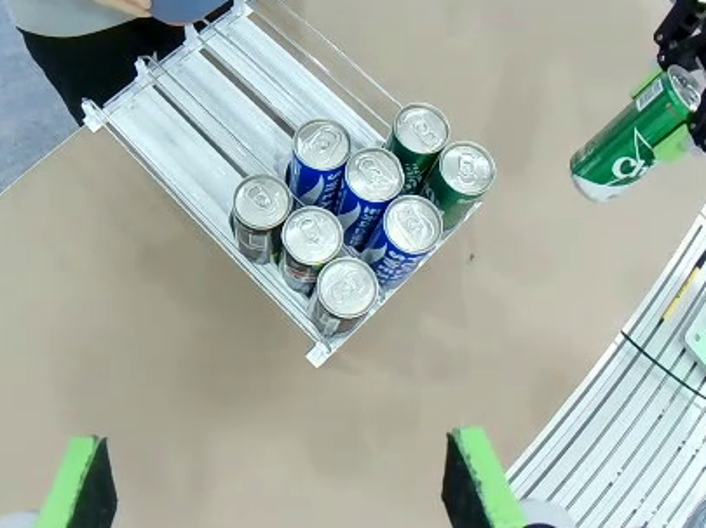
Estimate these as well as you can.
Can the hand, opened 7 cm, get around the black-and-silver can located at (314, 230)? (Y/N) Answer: Y
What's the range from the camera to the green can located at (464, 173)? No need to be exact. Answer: 53 cm
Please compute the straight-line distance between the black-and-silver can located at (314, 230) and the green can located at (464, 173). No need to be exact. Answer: 14 cm
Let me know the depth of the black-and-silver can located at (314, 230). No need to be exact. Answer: 53 cm
